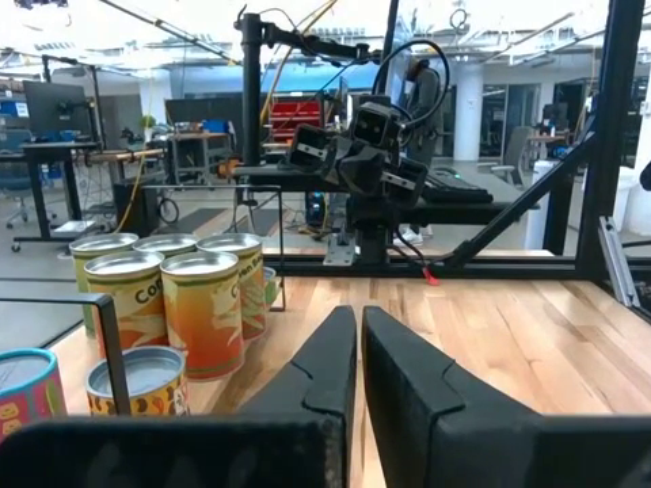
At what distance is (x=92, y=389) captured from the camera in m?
0.275

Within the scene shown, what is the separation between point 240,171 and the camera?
120.9 cm

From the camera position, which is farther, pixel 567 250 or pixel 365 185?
pixel 567 250

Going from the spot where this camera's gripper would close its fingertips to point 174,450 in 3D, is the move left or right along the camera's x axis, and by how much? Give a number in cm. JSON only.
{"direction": "left", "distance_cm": 2.1}

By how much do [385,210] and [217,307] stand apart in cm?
43.2

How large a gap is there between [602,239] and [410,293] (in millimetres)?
316

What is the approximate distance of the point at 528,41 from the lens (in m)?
4.523

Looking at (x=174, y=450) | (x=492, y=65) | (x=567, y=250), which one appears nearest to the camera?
(x=174, y=450)

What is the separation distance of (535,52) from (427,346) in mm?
5318

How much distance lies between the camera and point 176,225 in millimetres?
4729

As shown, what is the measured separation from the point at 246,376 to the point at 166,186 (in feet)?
15.653

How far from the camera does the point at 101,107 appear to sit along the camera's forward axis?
4945 mm

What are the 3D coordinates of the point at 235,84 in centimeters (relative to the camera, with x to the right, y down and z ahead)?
(-106.9, -188.2, 518.3)

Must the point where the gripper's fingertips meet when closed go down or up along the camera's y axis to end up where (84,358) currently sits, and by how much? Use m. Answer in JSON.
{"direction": "down", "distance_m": 0.090}

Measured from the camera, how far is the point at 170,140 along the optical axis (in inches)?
200.86

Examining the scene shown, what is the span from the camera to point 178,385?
0.292 meters

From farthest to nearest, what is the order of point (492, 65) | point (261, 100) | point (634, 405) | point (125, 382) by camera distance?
1. point (492, 65)
2. point (261, 100)
3. point (634, 405)
4. point (125, 382)

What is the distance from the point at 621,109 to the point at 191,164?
5055 mm

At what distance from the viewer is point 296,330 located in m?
0.573

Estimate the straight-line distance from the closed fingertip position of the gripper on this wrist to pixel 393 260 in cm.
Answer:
70.0

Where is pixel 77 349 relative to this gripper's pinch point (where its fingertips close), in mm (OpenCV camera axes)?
(-257, 85, 324)

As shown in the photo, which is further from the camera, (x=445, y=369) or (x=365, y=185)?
(x=365, y=185)

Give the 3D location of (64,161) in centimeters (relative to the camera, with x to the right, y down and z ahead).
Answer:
(-253.4, -79.5, 419.8)

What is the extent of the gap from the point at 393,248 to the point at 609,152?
0.365 meters

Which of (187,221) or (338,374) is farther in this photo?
(187,221)

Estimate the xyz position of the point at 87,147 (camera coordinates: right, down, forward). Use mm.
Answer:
(-2341, -953, 4264)

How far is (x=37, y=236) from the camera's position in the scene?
4.325 meters
